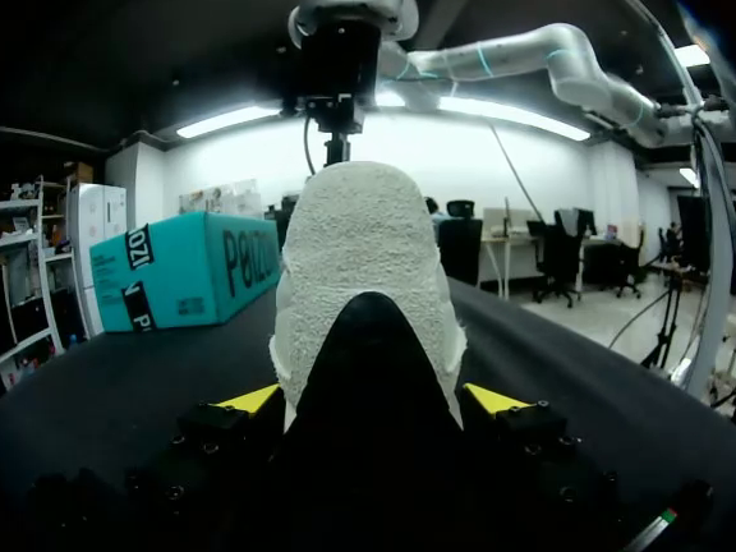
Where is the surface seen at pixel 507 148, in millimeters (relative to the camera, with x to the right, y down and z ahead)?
(1961, -1841, 3158)

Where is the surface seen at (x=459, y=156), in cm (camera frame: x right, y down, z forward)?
(117.9, -157.9, 314.7)

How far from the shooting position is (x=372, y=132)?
3.048m

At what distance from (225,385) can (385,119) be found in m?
3.555

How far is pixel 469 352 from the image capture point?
0.200m

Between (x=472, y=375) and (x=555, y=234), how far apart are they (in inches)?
116.43

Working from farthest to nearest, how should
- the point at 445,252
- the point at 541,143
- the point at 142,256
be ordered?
the point at 541,143
the point at 445,252
the point at 142,256

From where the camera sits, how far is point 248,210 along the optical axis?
109.53 inches

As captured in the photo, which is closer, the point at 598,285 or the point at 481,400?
the point at 481,400

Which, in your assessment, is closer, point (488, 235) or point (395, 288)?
point (395, 288)

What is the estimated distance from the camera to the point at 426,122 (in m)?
3.066

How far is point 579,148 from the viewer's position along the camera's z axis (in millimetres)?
3176

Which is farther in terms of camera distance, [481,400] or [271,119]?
[271,119]

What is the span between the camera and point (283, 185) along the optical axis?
3060 mm

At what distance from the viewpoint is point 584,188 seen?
128.26 inches

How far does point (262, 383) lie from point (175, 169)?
4140 millimetres

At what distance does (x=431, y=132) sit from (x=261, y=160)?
2185mm

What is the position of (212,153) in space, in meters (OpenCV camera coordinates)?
(-2.080, -1.671, 2.929)

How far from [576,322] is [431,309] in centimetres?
277.5

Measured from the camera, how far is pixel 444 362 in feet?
0.295

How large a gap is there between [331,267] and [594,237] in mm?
4541

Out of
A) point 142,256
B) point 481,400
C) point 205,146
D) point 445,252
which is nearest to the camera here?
point 481,400

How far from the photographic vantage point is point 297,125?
9.742 ft
